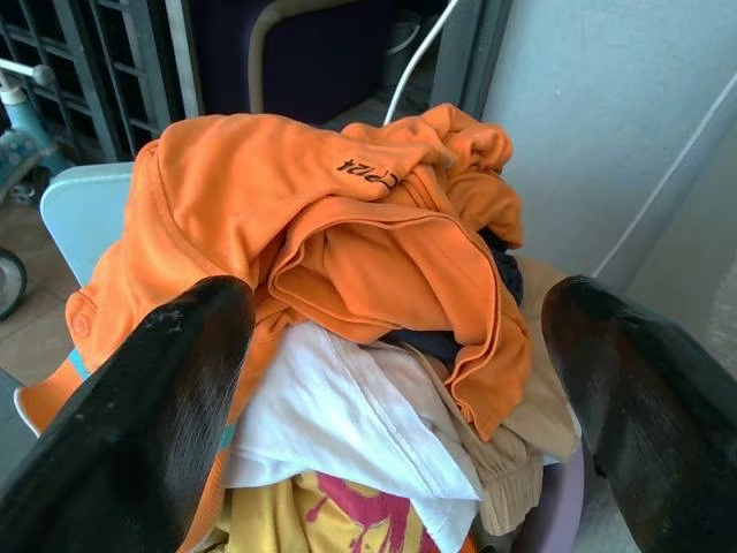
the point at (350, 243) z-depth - 0.232 m
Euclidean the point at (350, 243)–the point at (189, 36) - 1.134 m
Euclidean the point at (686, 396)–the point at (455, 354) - 0.182 m
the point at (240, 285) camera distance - 0.098 m
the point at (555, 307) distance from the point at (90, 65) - 1.294 m
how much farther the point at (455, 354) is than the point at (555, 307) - 0.142 m
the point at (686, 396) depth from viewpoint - 0.063 m
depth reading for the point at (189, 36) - 1.119 m
